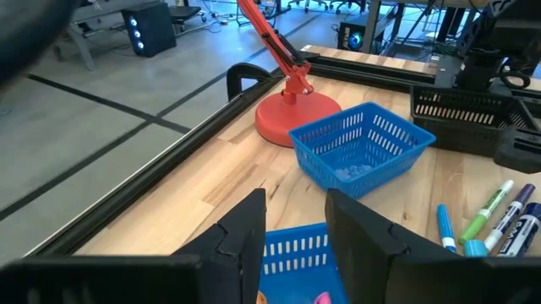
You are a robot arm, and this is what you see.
left or right of the jaws: the blue tray @ <361, 146>
Right
How far ahead of your fingertips is the blue tray @ <361, 146>, counting only the way the gripper faces in cm? A rough figure will do.
Approx. 30 cm
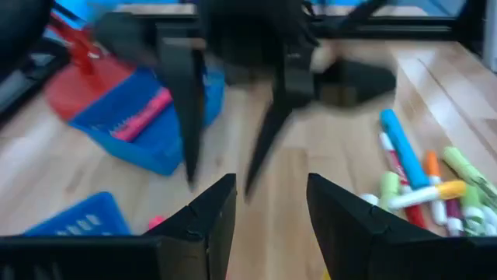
left or right of the jaws: the pink highlighter @ <140, 120>
Left
How far ahead of your fingertips is the pink highlighter @ <140, 120>, counting only the way the gripper faces in cm? A rough figure will do.
Approx. 21 cm
